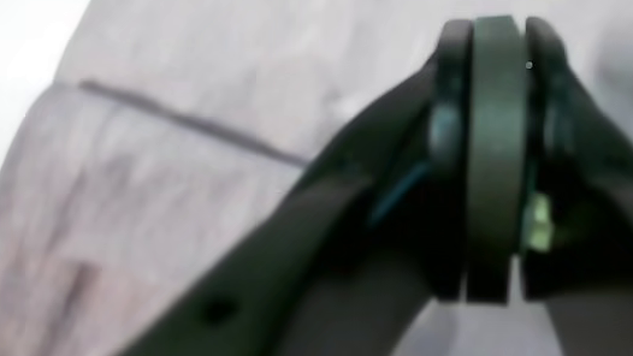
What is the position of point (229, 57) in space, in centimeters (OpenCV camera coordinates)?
(-2.3, -3.5, 19.5)

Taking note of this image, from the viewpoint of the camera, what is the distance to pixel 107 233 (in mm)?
206

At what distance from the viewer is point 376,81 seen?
0.191 m

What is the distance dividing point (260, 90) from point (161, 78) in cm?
2.7

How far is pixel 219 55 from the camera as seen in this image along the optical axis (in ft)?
0.641

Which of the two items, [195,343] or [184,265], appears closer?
[195,343]

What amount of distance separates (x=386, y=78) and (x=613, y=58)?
0.068m

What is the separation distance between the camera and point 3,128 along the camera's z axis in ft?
0.672

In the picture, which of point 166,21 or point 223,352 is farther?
point 166,21

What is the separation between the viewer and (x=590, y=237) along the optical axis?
8.0 cm

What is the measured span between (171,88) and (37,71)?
34 mm

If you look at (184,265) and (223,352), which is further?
(184,265)

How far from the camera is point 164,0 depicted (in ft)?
0.639

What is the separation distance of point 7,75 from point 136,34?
0.035 meters

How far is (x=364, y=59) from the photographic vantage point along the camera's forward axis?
0.190m

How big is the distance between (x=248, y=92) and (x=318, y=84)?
0.019 meters

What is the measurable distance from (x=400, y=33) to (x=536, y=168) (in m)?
0.105

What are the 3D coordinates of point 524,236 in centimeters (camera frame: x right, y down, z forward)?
(3.0, 0.9, 9.5)

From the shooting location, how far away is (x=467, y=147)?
0.091 meters

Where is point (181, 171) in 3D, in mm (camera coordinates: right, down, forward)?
(-36, -3, 201)

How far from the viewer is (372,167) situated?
8.8 centimetres
